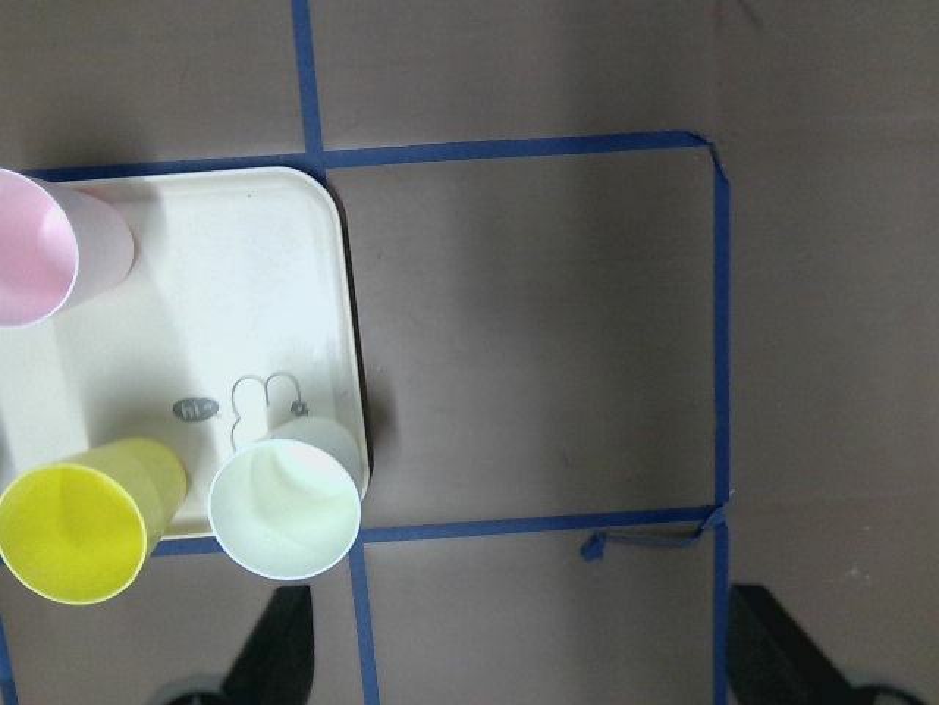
How far must the arm move sideways so the gripper is aligned with the cup @ (82, 520)? Use cm. Roughly is fine. Say it as you would aloud.
left twenty-four centimetres
How far forward must the end effector still travel before its fingertips draw even with the cup @ (82, 520)? Use cm. Roughly is fine. Say it as you would aloud.
twenty-two centimetres
